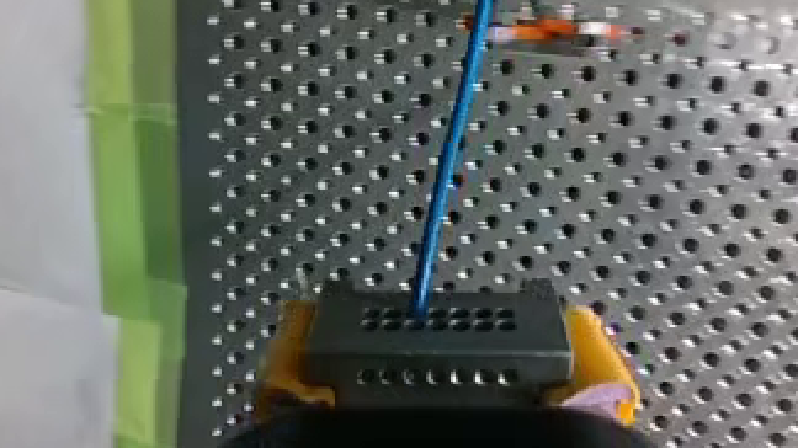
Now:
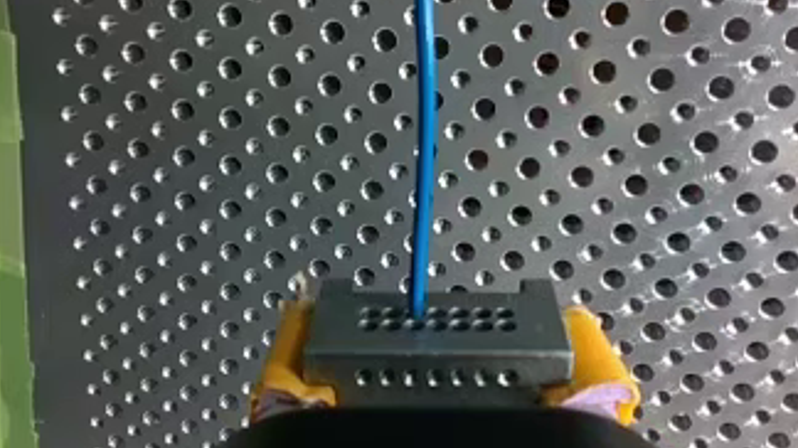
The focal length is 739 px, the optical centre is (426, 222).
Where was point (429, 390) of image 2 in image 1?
moved
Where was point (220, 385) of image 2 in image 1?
out of view
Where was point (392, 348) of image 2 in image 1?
moved
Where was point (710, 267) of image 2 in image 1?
[681, 438]
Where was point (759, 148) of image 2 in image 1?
[706, 356]
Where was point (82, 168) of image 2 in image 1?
[224, 377]
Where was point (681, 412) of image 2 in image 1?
out of view
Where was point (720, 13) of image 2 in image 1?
[669, 272]
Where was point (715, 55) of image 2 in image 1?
[669, 298]
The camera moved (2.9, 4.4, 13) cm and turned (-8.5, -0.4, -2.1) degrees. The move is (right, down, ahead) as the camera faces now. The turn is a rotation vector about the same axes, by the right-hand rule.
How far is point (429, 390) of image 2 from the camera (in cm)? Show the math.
Same point in image 1: it moved, so can't triangulate
Depth by eye ≈ 11.6 cm
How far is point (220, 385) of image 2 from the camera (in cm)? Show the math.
Same point in image 1: out of view, so can't triangulate
Depth by eye ≈ 35.2 cm
